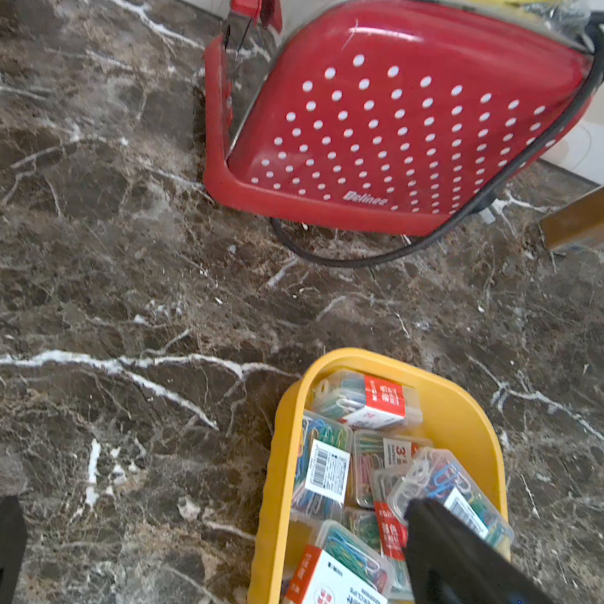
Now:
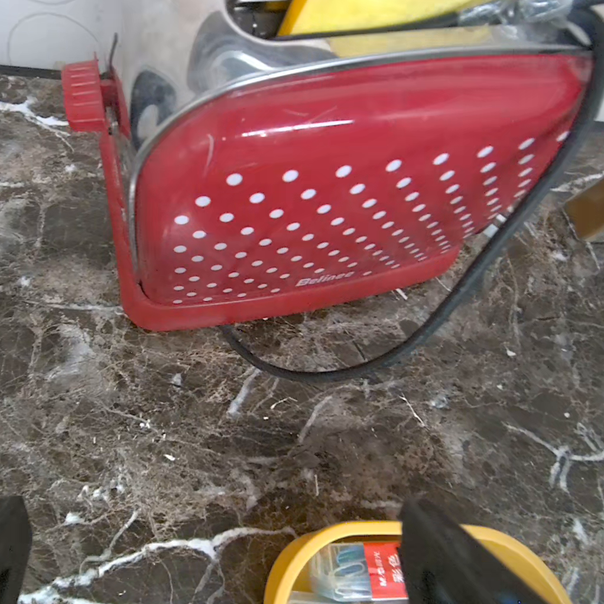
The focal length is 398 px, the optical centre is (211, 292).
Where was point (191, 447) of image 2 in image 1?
[235, 299]
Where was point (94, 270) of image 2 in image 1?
[180, 150]
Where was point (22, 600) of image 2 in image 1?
[94, 363]
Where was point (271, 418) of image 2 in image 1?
[298, 297]
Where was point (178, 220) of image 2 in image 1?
[305, 86]
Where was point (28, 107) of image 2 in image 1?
[143, 11]
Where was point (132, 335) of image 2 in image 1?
[202, 207]
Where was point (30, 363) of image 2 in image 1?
[121, 202]
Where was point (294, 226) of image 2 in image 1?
[374, 122]
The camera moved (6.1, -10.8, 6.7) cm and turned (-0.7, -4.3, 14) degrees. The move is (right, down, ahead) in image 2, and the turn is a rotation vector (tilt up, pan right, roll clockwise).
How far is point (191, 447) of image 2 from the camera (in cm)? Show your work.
Match in image 1: (235, 299)
Lens distortion: small, but non-square pixels can throw off triangulation
Depth ≈ 27.6 cm
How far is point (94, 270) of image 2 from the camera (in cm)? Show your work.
Match in image 1: (180, 150)
Lens distortion: small, but non-square pixels can throw off triangulation
Depth ≈ 31.7 cm
